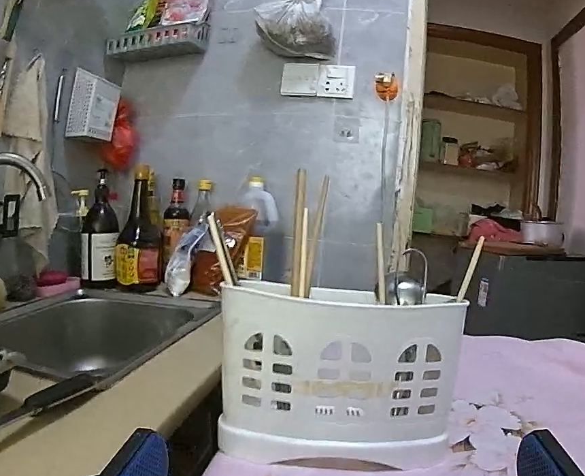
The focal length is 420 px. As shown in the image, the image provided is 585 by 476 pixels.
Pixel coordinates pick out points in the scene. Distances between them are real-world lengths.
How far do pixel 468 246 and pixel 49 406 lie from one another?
1.54 m

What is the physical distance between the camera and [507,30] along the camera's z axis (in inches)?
78.38

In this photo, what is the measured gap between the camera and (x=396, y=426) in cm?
27.3

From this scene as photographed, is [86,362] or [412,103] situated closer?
[86,362]

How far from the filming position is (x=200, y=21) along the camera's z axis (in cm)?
94.0

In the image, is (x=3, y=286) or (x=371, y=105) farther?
(x=371, y=105)

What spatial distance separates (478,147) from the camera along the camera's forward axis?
215.7 centimetres

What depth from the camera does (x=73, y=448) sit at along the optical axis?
0.846 feet

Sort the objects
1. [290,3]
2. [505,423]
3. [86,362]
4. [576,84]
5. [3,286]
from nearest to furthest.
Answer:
[505,423] → [3,286] → [86,362] → [290,3] → [576,84]

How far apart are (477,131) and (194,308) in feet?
6.65

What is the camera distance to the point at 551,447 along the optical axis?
0.08 m

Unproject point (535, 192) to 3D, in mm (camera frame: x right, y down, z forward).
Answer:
(1280, -293, 1970)

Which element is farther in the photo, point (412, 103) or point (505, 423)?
point (412, 103)

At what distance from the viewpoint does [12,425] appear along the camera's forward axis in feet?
0.89

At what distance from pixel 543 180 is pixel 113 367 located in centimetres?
221.1

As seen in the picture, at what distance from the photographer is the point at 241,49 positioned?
99.5 cm

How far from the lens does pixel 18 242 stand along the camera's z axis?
729mm

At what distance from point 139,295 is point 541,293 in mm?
1226

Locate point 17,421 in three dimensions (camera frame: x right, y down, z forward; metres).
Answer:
(-0.246, 0.143, 0.280)

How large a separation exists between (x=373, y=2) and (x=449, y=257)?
1543 millimetres

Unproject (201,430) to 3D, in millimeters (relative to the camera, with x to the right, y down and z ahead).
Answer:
(-90, 177, 357)

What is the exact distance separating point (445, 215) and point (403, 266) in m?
1.32

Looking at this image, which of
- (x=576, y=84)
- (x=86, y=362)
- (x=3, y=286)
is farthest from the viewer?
(x=576, y=84)
